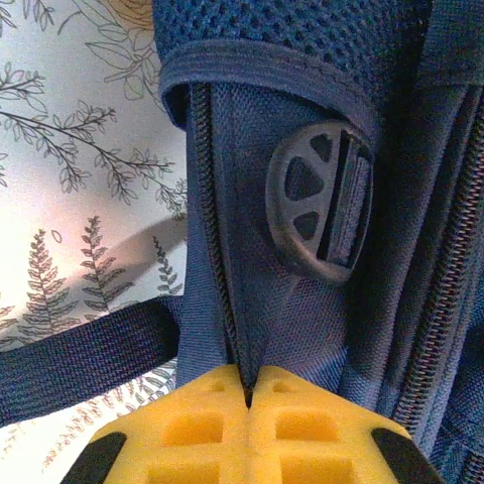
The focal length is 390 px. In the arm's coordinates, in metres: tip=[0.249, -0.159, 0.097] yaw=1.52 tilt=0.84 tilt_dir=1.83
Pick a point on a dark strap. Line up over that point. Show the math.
Dark strap: at (35, 374)
Where the gripper would land: (192, 357)
Error right in the picture ≈ -0.024 m
Error up in the picture ≈ -0.018 m
Picture right, in the arm's axes = (cos(yaw), sin(yaw)) = (cos(1.52), sin(1.52)) = (0.051, 0.999)
Picture up, in the arm's axes = (-sin(yaw), cos(yaw)) = (-0.999, 0.051)
Move = error right · picture right + error up · picture up = -0.024 · (0.051, 0.999) + (-0.018) · (-0.999, 0.051) = (0.017, -0.025) m
Target = tip + move = (0.249, -0.159) + (0.017, -0.025) = (0.266, -0.184) m
Length of the move = √(0.017² + (-0.025)²) = 0.030 m
Lined up already (within 0.02 m)? 0.030 ≥ 0.02, so no
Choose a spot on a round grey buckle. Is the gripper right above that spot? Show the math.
Round grey buckle: at (321, 199)
Where the gripper would land: (192, 357)
Error right in the picture ≈ 0.016 m
Error up in the picture ≈ 0.044 m
Picture right, in the arm's axes = (cos(yaw), sin(yaw)) = (cos(1.52), sin(1.52)) = (0.051, 0.999)
Picture up, in the arm's axes = (-sin(yaw), cos(yaw)) = (-0.999, 0.051)
Move = error right · picture right + error up · picture up = 0.016 · (0.051, 0.999) + 0.044 · (-0.999, 0.051) = (-0.043, 0.018) m
Target = tip + move = (0.249, -0.159) + (-0.043, 0.018) = (0.206, -0.141) m
Length of the move = √((-0.043)² + 0.018²) = 0.047 m
Lined up (within 0.02 m)? 0.047 ≥ 0.02, so no
